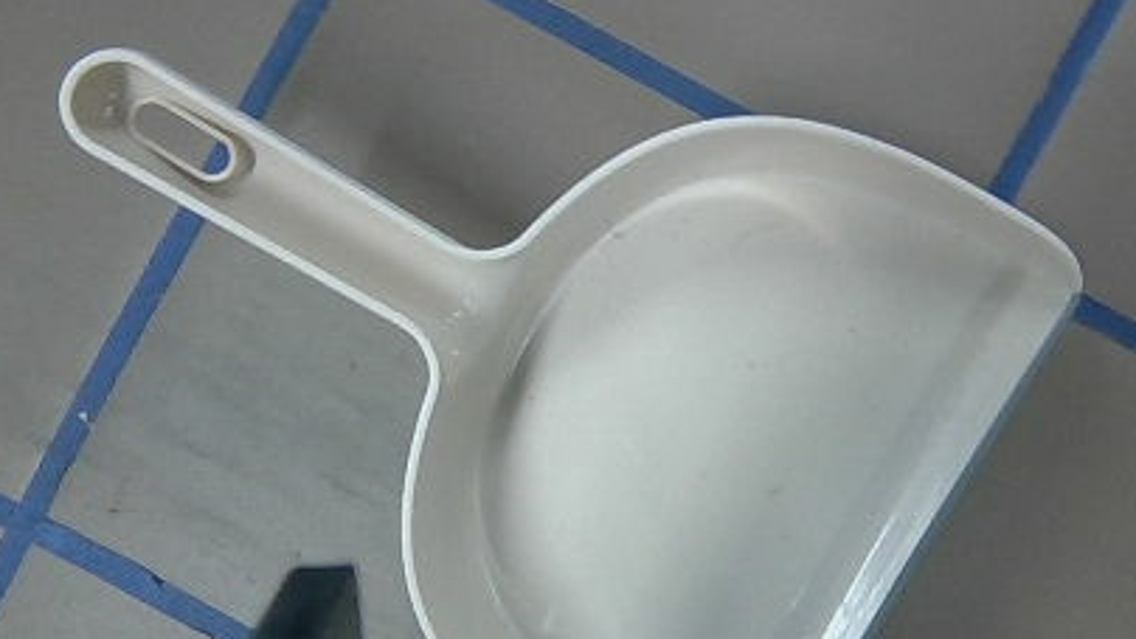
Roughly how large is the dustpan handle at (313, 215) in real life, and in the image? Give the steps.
Physical size: about 15.8 cm
Endpoints: (69, 76), (479, 311)
Size in the image = sqrt((479 - 69)^2 + (311 - 76)^2) = 473 px
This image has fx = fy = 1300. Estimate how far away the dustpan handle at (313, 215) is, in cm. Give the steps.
Depth = focal length * physical size / size in the image = 1300 * 15.8 / 473 = 43.4 cm
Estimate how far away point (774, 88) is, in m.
0.451
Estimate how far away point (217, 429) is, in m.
0.441
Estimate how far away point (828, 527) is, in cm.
43.4
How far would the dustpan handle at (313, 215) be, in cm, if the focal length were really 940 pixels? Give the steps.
Depth = focal length * physical size / size in the image = 940 * 15.8 / 473 = 31.4 cm
